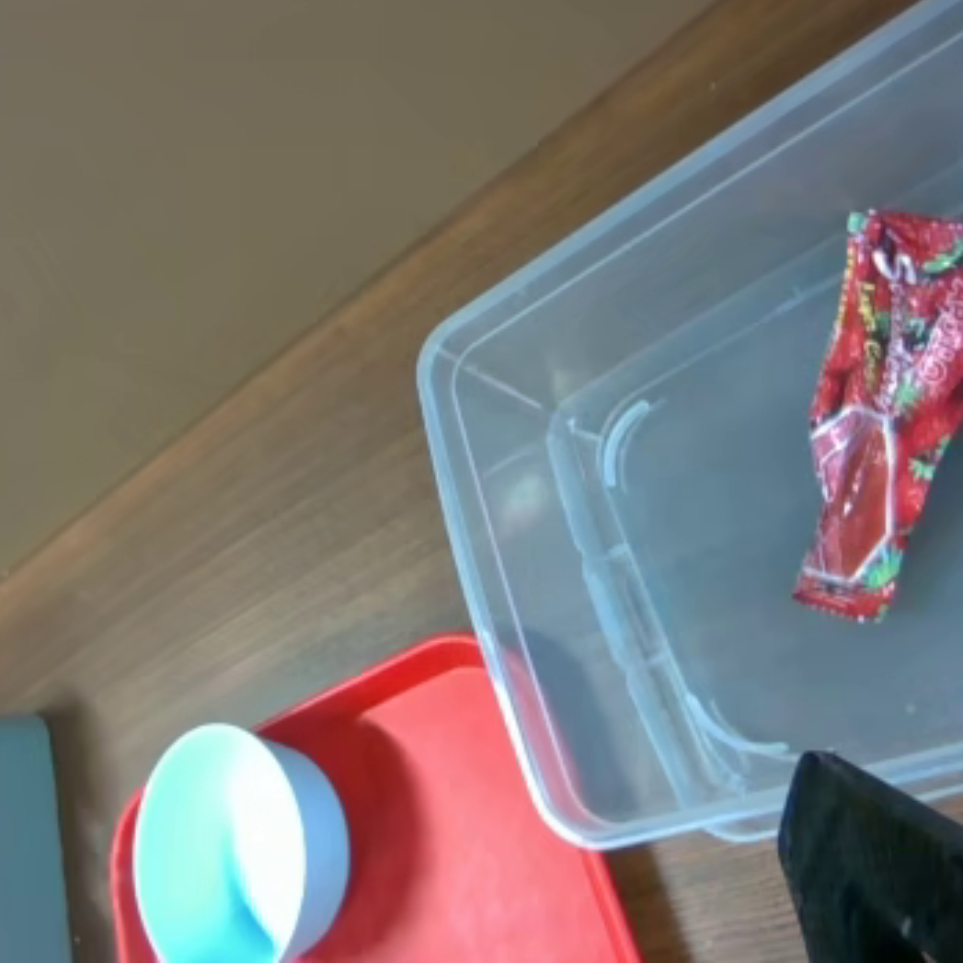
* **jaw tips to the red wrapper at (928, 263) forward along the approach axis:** 8.9 in
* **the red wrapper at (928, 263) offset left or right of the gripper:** right by 7.5 in
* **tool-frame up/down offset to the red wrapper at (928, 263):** up by 0.4 in
